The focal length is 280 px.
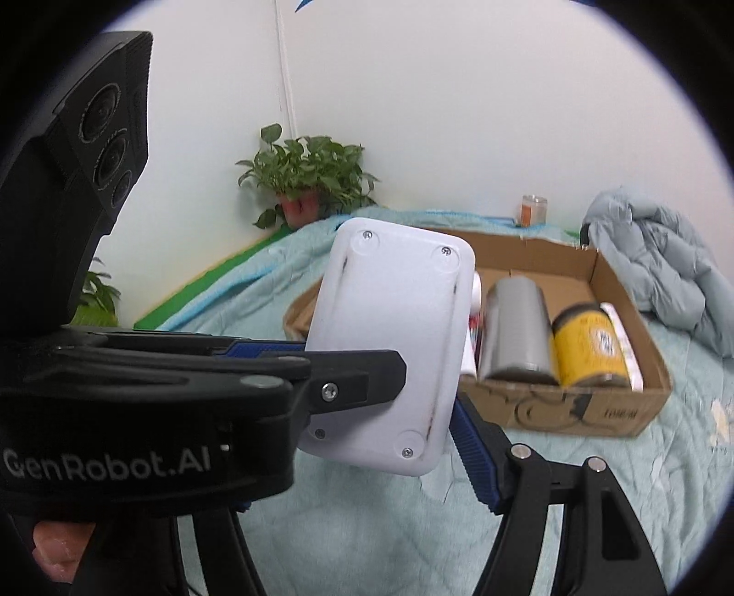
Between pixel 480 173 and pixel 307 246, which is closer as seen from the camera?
pixel 307 246

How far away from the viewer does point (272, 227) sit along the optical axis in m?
1.025

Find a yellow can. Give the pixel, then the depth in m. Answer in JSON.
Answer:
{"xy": [587, 349], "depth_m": 0.204}

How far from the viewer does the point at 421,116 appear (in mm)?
763

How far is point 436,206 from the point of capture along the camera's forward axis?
0.927m

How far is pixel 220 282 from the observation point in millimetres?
536

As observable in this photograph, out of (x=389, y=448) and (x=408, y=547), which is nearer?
(x=389, y=448)

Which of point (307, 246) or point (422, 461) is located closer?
point (422, 461)

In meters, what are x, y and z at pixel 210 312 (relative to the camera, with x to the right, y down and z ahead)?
(-0.300, -0.007, 0.479)

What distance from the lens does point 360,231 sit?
4.76 inches

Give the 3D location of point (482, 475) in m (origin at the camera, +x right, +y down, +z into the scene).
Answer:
(0.034, 0.048, 0.070)

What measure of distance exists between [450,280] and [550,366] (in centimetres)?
15.9

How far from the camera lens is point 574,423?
0.205m

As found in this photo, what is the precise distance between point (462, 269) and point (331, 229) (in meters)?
0.678

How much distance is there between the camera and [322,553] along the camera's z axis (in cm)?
16.7

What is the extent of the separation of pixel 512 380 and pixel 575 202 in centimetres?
87.3

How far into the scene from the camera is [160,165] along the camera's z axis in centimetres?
54.6

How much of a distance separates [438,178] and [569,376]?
85.2 cm

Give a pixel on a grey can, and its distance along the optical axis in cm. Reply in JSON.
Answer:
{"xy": [519, 330], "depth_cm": 24.2}
